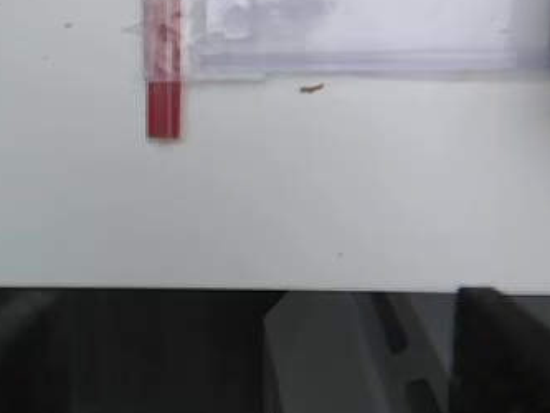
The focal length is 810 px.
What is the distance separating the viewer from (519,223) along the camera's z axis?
0.25 metres

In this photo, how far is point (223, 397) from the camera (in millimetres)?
980

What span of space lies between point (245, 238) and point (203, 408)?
771 mm

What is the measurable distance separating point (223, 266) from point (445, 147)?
0.08m

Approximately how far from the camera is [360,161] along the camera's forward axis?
0.815ft

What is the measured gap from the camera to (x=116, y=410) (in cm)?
99.0

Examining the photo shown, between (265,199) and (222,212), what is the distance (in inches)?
0.55

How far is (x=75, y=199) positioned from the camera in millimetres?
250

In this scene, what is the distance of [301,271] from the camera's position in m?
0.26

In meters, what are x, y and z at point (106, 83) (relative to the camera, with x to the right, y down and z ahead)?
(-0.051, -0.037, 0.242)

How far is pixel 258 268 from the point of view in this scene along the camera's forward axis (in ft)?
0.84

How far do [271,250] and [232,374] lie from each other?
74.3cm

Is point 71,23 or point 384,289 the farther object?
point 384,289

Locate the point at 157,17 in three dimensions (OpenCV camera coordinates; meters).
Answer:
(-0.035, -0.056, 0.235)

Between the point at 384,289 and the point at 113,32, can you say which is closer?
the point at 113,32

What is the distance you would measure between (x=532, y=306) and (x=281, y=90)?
4.37 inches

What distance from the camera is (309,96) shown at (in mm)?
244

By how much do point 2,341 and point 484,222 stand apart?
183mm

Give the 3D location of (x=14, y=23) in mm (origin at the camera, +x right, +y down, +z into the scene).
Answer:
(-78, -54, 237)

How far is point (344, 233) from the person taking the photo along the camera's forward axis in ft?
0.83

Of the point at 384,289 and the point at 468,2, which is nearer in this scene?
the point at 468,2
